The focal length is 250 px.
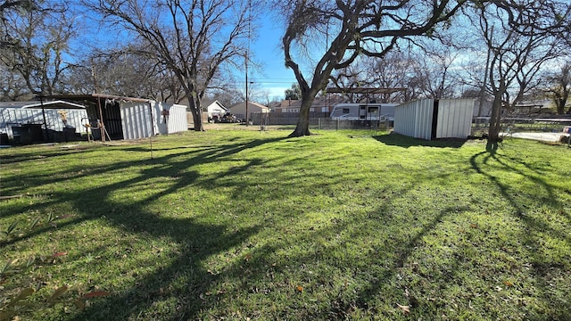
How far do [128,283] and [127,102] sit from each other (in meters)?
14.4

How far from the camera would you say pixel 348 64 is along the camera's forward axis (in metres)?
13.3

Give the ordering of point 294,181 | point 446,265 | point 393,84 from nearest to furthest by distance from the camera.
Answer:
point 446,265 < point 294,181 < point 393,84

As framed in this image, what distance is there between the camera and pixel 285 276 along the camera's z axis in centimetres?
223

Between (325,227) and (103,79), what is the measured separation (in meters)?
33.8

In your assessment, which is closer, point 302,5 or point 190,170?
point 190,170

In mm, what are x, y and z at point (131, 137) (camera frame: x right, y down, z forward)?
(-8541, -1263, 14086)

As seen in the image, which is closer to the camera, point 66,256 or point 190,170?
point 66,256

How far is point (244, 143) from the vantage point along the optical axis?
11.6m

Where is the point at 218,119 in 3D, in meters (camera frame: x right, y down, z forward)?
(-12.00, -7.39, 45.22)

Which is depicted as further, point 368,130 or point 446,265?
point 368,130

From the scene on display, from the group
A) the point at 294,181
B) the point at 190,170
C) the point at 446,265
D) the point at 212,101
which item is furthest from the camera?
the point at 212,101

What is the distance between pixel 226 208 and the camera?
149 inches

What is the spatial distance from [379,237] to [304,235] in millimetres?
842

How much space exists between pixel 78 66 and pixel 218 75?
1073 cm

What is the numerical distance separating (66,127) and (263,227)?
16157mm

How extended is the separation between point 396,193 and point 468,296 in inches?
94.4

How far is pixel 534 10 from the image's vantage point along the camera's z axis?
8.10m

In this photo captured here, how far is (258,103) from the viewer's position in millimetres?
67812

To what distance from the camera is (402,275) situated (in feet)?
7.31

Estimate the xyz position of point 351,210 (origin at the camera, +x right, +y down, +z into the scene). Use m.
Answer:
(0.93, 0.71, 3.60)

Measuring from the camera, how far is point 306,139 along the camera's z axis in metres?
12.2

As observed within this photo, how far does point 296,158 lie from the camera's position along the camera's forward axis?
7.42 meters
